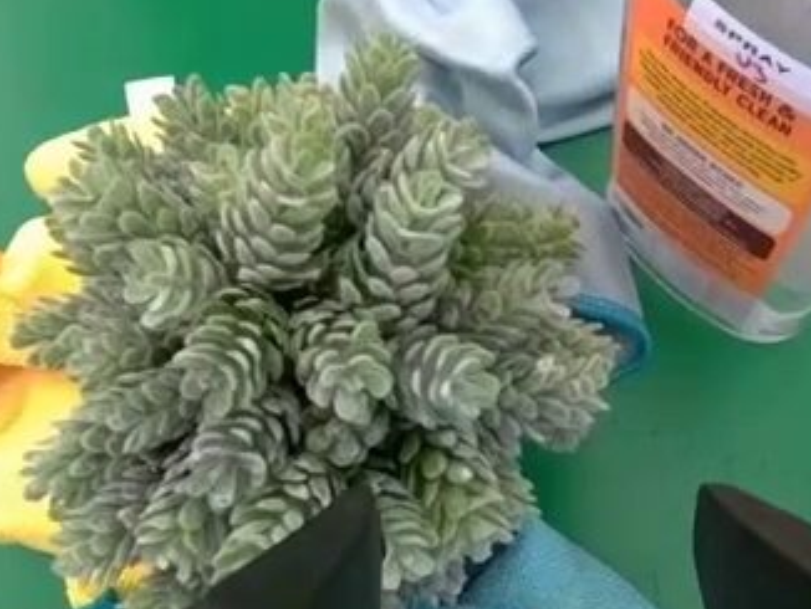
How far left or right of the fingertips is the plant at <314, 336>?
left 3.9 centimeters

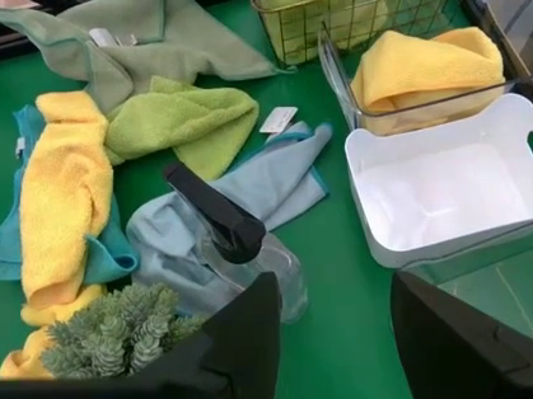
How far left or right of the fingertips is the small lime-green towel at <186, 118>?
left 14.1 centimeters

